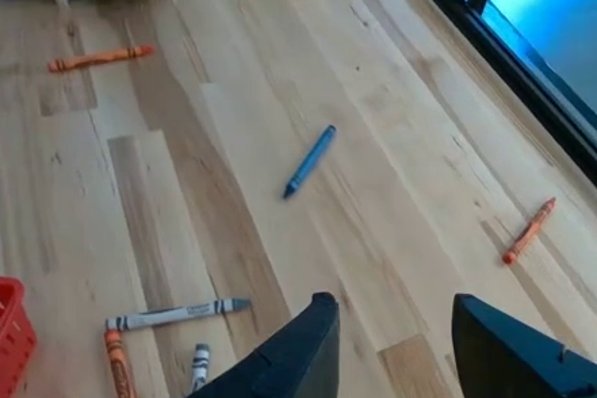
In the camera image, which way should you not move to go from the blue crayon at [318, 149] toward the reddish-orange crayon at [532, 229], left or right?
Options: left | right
left

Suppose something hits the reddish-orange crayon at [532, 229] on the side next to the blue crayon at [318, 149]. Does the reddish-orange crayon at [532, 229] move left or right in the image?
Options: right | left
right

